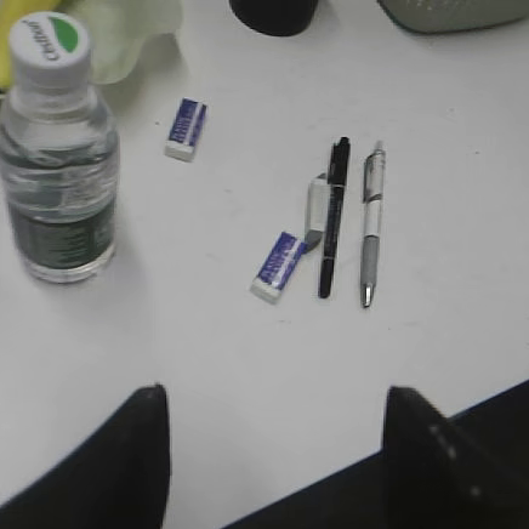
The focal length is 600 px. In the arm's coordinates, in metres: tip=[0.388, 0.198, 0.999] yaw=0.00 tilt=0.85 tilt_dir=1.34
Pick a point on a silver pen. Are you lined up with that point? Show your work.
Silver pen: at (376, 160)
Where the gripper would land, going straight down: (152, 509)
Error right in the image ≈ 0.151 m
Error up in the image ≈ 0.261 m
Image right, in the arm's axes = (cos(yaw), sin(yaw)) = (cos(0.00), sin(0.00)) = (1.000, 0.000)
Image up, in the arm's axes = (-sin(yaw), cos(yaw)) = (0.000, 1.000)
Move = error right × image right + error up × image up = 0.151 × (1.000, 0.000) + 0.261 × (0.000, 1.000) = (0.151, 0.261) m
Goal = tip + move = (0.388, 0.198) + (0.151, 0.261) = (0.539, 0.459) m
Length of the move = √(0.151² + 0.261²) = 0.302 m
Lined up (within 0.02 m)? 0.302 ≥ 0.02, so no
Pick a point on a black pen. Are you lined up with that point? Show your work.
Black pen: at (341, 151)
Where the gripper would land, going straight down: (152, 509)
Error right in the image ≈ 0.119 m
Error up in the image ≈ 0.260 m
Image right, in the arm's axes = (cos(yaw), sin(yaw)) = (cos(0.00), sin(0.00)) = (1.000, 0.000)
Image up, in the arm's axes = (-sin(yaw), cos(yaw)) = (0.000, 1.000)
Move = error right × image right + error up × image up = 0.119 × (1.000, 0.000) + 0.260 × (0.000, 1.000) = (0.119, 0.260) m
Goal = tip + move = (0.388, 0.198) + (0.119, 0.260) = (0.507, 0.458) m
Length of the move = √(0.119² + 0.260²) = 0.286 m
Lined up (within 0.02 m)? 0.286 ≥ 0.02, so no
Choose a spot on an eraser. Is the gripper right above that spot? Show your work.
Eraser: at (191, 118)
Where the gripper would land, going straight down: (152, 509)
Error right in the image ≈ 0.002 m
Error up in the image ≈ 0.264 m
Image right, in the arm's axes = (cos(yaw), sin(yaw)) = (cos(0.00), sin(0.00)) = (1.000, 0.000)
Image up, in the arm's axes = (-sin(yaw), cos(yaw)) = (0.000, 1.000)
Move = error right × image right + error up × image up = 0.002 × (1.000, 0.000) + 0.264 × (0.000, 1.000) = (0.002, 0.264) m
Goal = tip + move = (0.388, 0.198) + (0.002, 0.264) = (0.390, 0.462) m
Length of the move = √(0.002² + 0.264²) = 0.264 m
Lined up (within 0.02 m)? 0.264 ≥ 0.02, so no
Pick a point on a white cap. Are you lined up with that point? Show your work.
White cap: at (47, 41)
Where the gripper would land, going straight down: (152, 509)
Error right in the image ≈ -0.072 m
Error up in the image ≈ 0.156 m
Image right, in the arm's axes = (cos(yaw), sin(yaw)) = (cos(0.00), sin(0.00)) = (1.000, 0.000)
Image up, in the arm's axes = (-sin(yaw), cos(yaw)) = (0.000, 1.000)
Move = error right × image right + error up × image up = -0.072 × (1.000, 0.000) + 0.156 × (0.000, 1.000) = (-0.072, 0.156) m
Goal = tip + move = (0.388, 0.198) + (-0.072, 0.156) = (0.316, 0.354) m
Length of the move = √((-0.072)² + 0.156²) = 0.172 m
Lined up (within 0.02 m)? 0.172 ≥ 0.02, so no
